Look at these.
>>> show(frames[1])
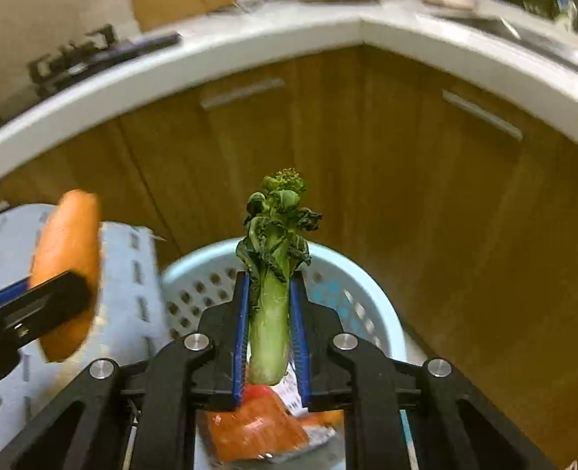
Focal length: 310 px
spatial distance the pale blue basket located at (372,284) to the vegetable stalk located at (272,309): 19.6 centimeters
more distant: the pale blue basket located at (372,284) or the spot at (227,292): the spot at (227,292)
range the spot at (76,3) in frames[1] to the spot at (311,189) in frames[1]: 86.8 centimeters
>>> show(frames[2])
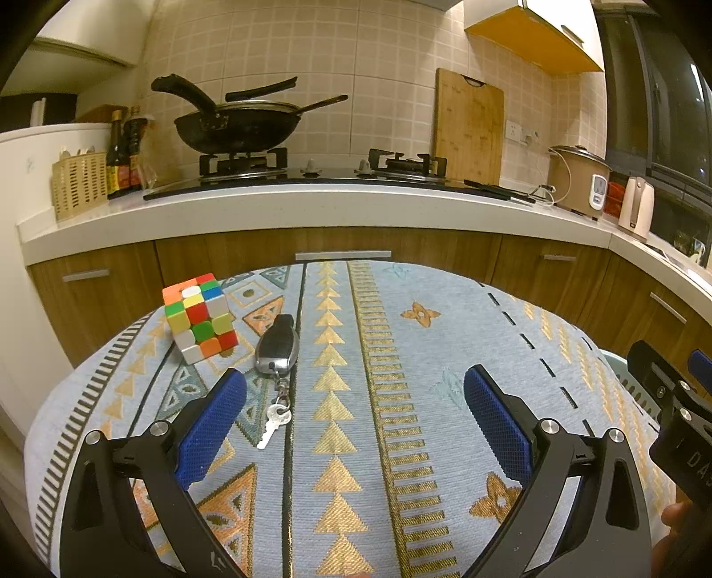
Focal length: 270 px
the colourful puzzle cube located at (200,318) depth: 20.1 centimeters
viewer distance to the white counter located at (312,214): 35.3 centimeters
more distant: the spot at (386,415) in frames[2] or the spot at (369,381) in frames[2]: the spot at (369,381) in frames[2]
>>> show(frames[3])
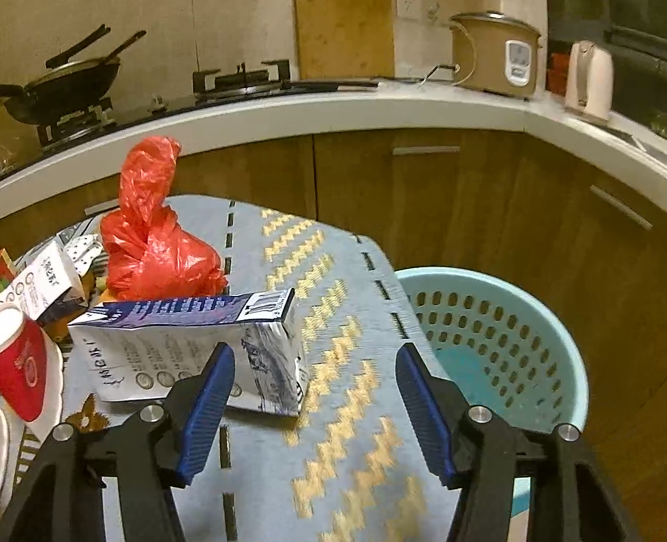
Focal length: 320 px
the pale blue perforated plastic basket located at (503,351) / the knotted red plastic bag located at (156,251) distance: 38.7 centimeters
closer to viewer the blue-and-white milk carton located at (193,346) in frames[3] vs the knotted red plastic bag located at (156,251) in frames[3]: the blue-and-white milk carton
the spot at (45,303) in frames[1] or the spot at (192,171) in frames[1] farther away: the spot at (192,171) in frames[1]
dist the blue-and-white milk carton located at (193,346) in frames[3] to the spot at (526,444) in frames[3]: 14.1 centimeters
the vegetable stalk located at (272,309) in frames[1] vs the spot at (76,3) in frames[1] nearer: the vegetable stalk located at (272,309) in frames[1]
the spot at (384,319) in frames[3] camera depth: 23.2 centimeters
